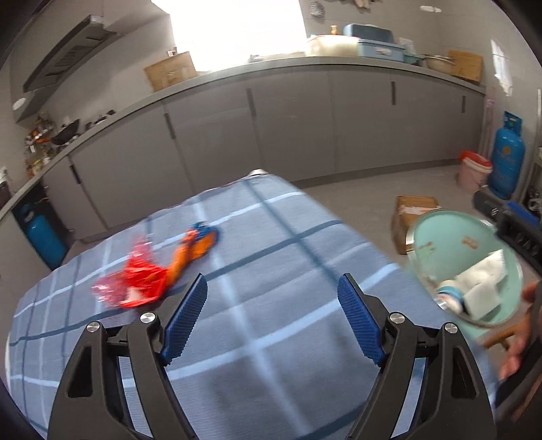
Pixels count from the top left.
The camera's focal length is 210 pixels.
Question: Camera-to-surface at (134, 233) range? Give it in cm. Answer in JSON.
Answer: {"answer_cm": 33.7}

Question: What's the depth to the surface at (200, 91)? Give it in cm. Answer in JSON.
Answer: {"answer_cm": 82.8}

Question: What depth would a depth sensor at the camera report for the surface at (171, 164)? Give it in cm. Answer in JSON.
Answer: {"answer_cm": 104.5}

Question: please estimate depth for the surface at (143, 274)
Give it in cm. Answer in JSON.
Answer: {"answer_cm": 22.3}

